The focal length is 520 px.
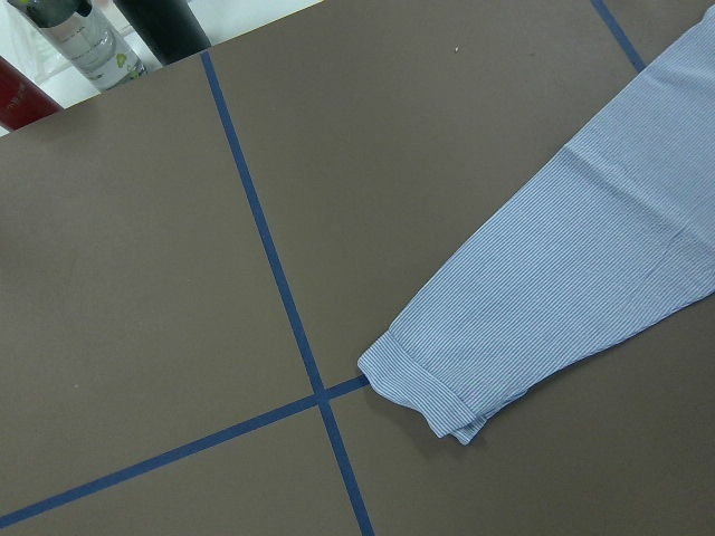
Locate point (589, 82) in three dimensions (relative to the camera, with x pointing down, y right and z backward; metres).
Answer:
(-0.186, 0.227, -0.510)

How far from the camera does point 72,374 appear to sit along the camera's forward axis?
501mm

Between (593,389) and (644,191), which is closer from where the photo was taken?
(593,389)

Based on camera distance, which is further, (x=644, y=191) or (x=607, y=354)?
(x=644, y=191)

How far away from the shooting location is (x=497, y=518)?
0.423m

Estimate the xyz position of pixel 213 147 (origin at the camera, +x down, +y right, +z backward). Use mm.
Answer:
(-129, -151, -546)

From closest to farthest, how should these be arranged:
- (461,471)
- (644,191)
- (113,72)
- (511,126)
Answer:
(461,471)
(644,191)
(511,126)
(113,72)

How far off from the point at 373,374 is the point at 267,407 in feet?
0.331

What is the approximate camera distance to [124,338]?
50.4 centimetres

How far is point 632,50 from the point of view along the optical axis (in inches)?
20.17

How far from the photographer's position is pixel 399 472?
44.1cm

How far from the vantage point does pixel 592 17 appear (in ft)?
1.728

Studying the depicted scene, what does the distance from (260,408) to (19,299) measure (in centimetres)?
28.1

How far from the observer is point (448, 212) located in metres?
0.495

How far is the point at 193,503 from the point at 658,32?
628 mm

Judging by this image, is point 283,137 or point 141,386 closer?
point 141,386

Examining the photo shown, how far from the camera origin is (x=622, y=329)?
44.6cm

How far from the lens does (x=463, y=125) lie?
51.6cm

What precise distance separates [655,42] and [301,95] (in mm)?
358

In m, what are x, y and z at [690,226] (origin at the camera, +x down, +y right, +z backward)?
(-0.040, 0.296, -0.461)

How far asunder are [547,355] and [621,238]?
0.419 feet

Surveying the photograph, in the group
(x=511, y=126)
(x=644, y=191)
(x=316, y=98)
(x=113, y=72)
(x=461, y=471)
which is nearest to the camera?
(x=461, y=471)

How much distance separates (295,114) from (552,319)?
1.068ft
